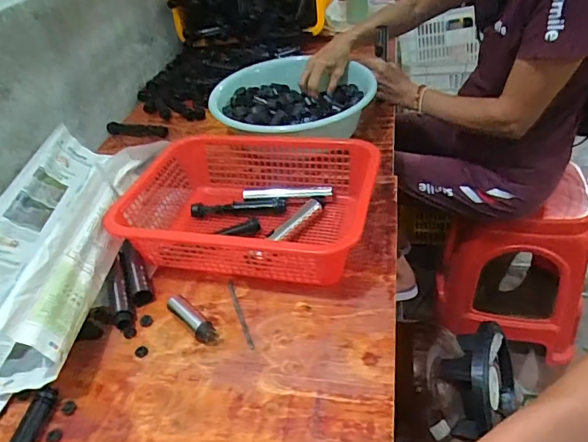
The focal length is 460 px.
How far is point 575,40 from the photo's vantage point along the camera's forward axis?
662 mm

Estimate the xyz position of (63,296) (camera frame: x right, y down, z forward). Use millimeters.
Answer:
(-249, 81, 498)

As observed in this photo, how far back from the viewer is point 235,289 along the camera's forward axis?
59.7 centimetres

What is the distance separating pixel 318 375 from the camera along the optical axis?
0.488 metres

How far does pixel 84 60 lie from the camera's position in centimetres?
93.9

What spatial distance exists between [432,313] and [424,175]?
51.5cm

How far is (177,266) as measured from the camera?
2.042 feet

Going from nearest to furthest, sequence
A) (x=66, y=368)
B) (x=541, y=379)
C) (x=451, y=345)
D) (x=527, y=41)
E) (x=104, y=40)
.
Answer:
(x=66, y=368) < (x=527, y=41) < (x=451, y=345) < (x=104, y=40) < (x=541, y=379)

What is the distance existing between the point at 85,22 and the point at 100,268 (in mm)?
620

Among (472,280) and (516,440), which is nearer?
(516,440)

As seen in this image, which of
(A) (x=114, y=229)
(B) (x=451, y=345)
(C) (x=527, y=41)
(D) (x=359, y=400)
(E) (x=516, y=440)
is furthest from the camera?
(B) (x=451, y=345)

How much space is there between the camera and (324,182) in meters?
0.699

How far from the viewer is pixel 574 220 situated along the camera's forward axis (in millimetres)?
950

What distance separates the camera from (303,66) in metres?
0.892

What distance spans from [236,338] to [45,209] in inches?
17.07

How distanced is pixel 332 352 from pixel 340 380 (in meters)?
0.034

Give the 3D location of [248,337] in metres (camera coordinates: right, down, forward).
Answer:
(-0.053, 0.135, 0.533)

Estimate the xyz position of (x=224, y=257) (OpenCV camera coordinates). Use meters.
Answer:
(-0.088, 0.047, 0.590)

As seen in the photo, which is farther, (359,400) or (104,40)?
(104,40)

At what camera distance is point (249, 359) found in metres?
0.513

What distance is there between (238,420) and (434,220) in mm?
1044

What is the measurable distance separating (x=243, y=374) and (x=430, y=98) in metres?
0.572

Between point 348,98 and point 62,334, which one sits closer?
point 62,334
